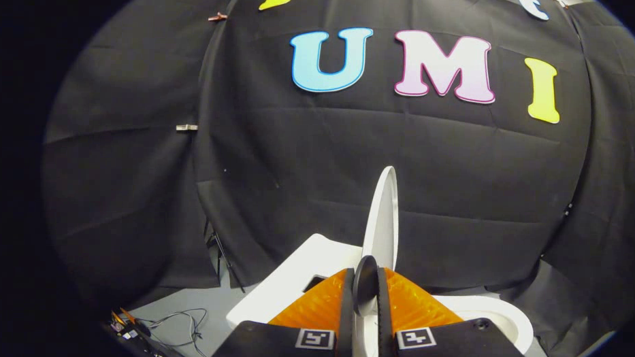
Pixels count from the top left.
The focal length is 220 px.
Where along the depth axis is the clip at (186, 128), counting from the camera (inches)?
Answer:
34.8 in
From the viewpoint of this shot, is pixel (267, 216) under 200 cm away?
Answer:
Yes
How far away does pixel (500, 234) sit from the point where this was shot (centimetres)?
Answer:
61.1 cm
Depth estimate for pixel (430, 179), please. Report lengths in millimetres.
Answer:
670 mm
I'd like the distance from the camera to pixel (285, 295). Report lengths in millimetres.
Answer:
336 mm
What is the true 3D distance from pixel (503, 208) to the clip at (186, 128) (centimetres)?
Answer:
137.4 cm
